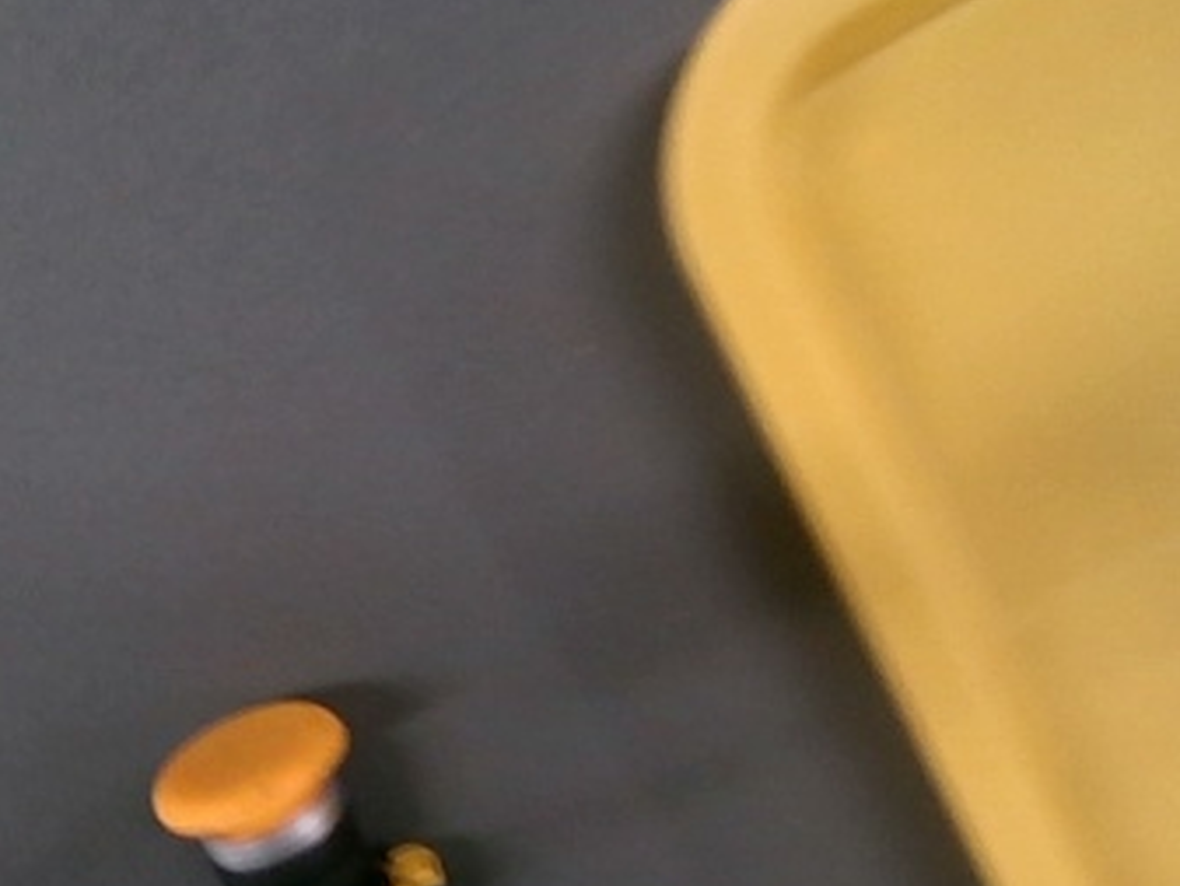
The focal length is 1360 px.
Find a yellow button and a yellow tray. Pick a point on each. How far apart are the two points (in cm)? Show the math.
Yellow button: at (257, 768), depth ≈ 25.4 cm
Yellow tray: at (1097, 173), depth ≈ 23.7 cm
Difference in the image plane ≈ 18.4 cm
Depth difference = 25.4 - 23.7 = 1.7 cm
Straight-line distance = sqrt(difference in the image plane^2 + depth difference^2) = sqrt(18.4^2 + 1.7^2) = 18.5 cm
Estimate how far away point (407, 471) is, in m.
0.259
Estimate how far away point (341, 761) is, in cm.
28.1
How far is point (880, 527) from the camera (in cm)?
23.0
